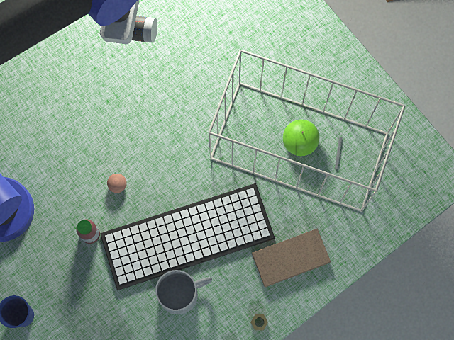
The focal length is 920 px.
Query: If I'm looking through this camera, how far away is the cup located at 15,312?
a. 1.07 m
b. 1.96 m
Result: b
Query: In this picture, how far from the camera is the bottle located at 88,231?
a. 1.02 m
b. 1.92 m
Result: b
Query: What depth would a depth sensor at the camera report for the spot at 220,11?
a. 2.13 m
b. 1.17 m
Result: a
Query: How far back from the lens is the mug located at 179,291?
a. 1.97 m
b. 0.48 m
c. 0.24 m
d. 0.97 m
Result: a
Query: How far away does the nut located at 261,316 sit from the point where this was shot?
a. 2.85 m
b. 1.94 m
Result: b
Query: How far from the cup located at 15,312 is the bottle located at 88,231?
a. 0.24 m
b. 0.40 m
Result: a
